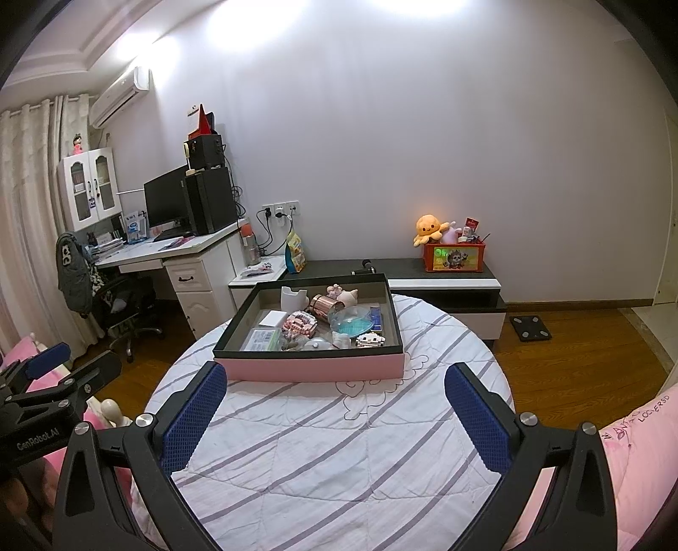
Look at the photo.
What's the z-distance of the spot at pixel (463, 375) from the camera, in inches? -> Looking through the camera, the spot at pixel (463, 375) is about 3.6 in away.
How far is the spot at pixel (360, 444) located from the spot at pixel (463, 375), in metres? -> In the real scene, the spot at pixel (360, 444) and the spot at pixel (463, 375) are separated by 0.221 m, point to point.
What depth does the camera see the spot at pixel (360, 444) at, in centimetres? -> The spot at pixel (360, 444) has a depth from the camera of 26.1 cm.
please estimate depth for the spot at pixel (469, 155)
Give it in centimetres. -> Relative to the camera, the spot at pixel (469, 155) sits at a depth of 117.2 cm.
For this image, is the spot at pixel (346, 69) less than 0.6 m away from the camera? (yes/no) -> No
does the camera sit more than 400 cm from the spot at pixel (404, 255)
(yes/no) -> No
